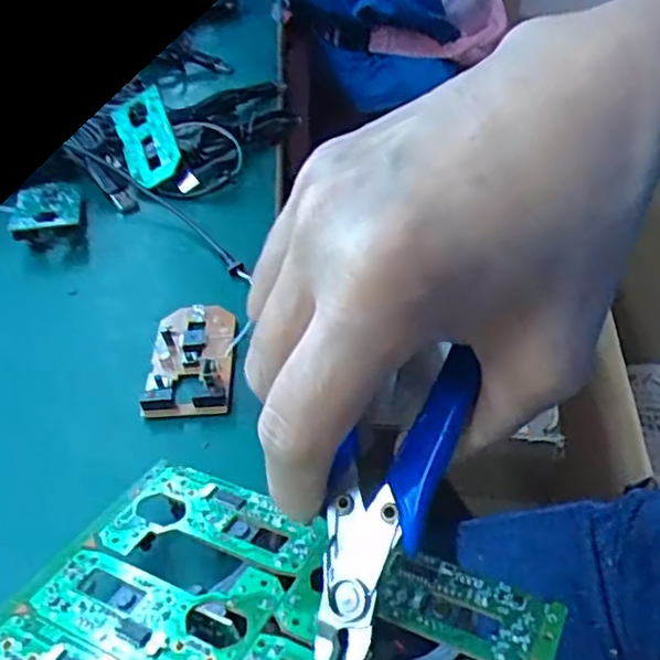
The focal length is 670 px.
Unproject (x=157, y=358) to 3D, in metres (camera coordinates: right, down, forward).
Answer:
(-0.078, 0.013, 0.302)

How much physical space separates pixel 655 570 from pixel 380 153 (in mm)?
318

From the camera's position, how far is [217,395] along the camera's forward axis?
276 millimetres

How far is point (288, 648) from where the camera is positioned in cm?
17.7

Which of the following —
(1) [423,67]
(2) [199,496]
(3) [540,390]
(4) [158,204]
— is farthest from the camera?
(1) [423,67]

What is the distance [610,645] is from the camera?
0.36 meters

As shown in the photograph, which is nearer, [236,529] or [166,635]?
[166,635]

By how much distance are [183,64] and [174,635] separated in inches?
21.25

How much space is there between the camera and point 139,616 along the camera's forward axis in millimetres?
188

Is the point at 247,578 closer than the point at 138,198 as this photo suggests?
Yes

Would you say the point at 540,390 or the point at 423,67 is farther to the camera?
the point at 423,67

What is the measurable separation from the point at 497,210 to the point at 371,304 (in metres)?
0.04

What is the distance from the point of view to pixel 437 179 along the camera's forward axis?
0.485 ft

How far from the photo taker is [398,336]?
5.71 inches

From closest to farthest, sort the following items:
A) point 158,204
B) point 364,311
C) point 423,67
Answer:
1. point 364,311
2. point 158,204
3. point 423,67

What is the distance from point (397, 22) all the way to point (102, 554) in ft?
2.57

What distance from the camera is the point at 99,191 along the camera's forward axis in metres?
0.42

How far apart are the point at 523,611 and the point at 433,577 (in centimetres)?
2.6

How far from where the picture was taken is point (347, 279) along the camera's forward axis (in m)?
0.14

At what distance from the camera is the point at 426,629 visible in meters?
0.18

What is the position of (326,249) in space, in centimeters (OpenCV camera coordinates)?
(-0.1, -1.8, 14.7)

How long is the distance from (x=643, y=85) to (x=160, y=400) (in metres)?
0.21

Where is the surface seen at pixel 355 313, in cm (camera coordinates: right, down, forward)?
(0.5, -0.3, 14.1)
